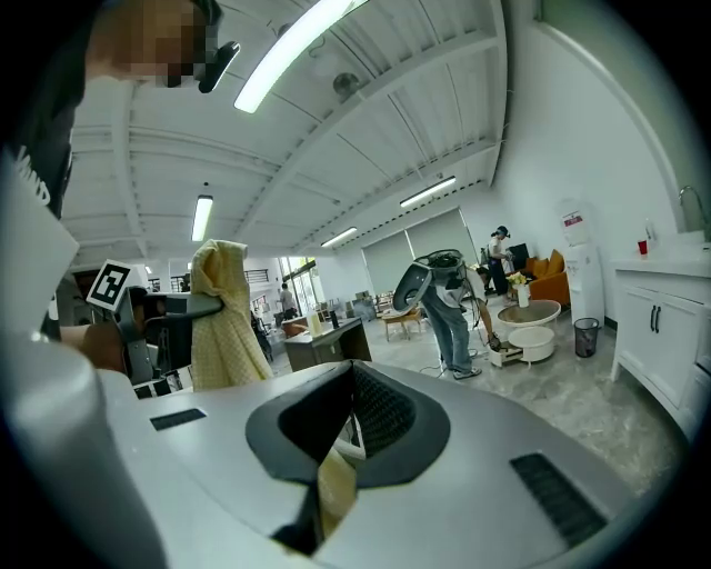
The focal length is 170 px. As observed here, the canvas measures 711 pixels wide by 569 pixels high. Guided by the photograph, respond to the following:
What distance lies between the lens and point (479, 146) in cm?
193.6

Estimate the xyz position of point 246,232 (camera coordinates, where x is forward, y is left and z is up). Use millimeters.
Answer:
(2777, 2090, 948)

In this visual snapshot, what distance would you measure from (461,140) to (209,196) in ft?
12.16

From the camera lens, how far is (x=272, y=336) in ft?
13.30

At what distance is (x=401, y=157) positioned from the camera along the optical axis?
2.26m

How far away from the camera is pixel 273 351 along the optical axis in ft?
12.66

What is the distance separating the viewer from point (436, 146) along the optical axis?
206.6 cm

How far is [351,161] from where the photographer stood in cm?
216.6

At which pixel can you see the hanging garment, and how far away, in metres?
(223, 317), 0.200 metres

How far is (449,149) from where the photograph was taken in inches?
84.77

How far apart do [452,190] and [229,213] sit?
490.3cm

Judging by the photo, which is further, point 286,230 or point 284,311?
point 284,311

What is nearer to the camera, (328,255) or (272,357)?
(272,357)

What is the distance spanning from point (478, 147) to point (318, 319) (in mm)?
3520

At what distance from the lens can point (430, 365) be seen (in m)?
1.71

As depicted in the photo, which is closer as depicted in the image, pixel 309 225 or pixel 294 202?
pixel 294 202

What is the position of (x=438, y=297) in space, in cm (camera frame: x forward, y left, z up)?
(135.8, -70.3, -12.4)

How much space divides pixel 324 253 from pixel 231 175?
321.1 cm
